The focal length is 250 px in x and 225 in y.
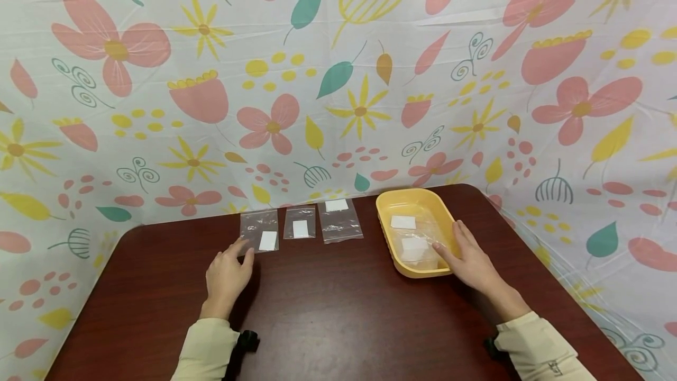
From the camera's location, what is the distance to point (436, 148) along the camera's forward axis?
60.2 centimetres

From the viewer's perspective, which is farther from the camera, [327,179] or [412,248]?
[327,179]

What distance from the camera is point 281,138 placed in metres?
0.526

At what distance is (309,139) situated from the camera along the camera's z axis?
542 mm

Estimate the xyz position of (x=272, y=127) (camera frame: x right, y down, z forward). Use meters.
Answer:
(-0.112, -0.140, 0.498)

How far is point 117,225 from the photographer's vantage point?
0.659 m

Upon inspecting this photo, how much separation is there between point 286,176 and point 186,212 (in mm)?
306

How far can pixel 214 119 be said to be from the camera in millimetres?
453

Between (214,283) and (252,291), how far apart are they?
0.106 metres

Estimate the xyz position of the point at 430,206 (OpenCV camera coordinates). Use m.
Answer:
(0.264, 0.044, 0.656)

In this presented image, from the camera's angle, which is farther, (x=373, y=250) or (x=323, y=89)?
(x=373, y=250)

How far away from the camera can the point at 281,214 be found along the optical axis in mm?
706

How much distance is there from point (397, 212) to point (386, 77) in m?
0.384

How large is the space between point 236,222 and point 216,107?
0.361 meters

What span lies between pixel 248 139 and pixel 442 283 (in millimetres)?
531

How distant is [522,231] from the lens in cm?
63.9

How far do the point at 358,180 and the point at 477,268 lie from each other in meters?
0.341

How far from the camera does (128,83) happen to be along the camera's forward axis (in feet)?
1.283

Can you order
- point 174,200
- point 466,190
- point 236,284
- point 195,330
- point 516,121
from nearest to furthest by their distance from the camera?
point 195,330 → point 236,284 → point 516,121 → point 174,200 → point 466,190

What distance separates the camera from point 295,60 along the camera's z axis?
1.340 feet

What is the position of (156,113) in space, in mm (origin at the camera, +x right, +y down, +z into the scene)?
(-297, -148, 432)

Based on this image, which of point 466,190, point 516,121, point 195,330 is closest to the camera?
point 195,330

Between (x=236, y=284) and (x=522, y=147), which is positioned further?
(x=522, y=147)
